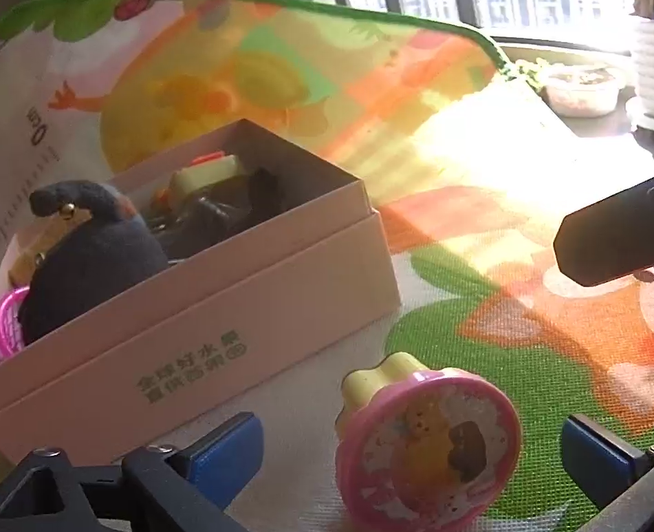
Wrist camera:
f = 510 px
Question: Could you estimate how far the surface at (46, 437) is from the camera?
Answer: It's roughly 18.7 cm from the lens.

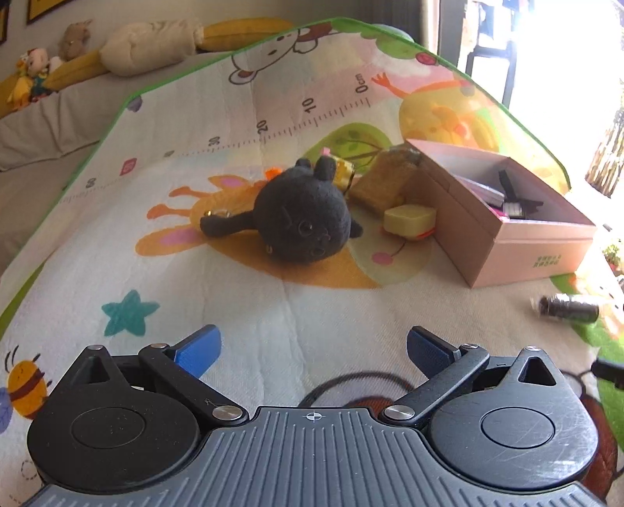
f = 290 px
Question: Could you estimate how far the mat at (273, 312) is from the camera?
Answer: It's roughly 19.7 cm from the lens.

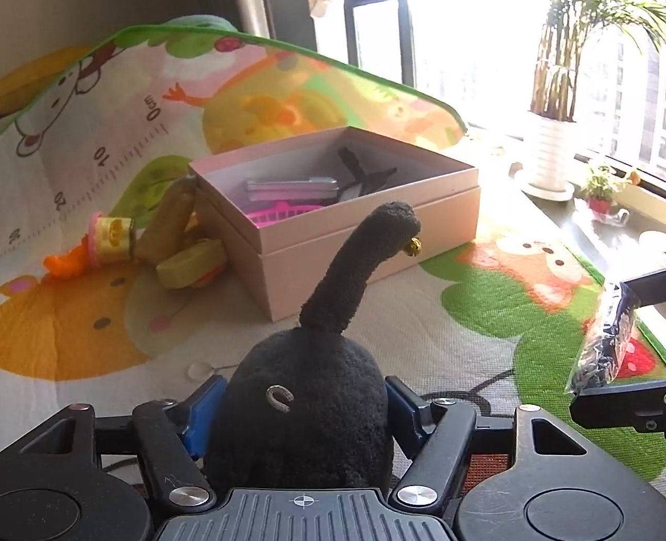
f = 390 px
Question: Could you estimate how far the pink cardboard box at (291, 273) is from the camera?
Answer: It's roughly 23.7 cm from the lens.

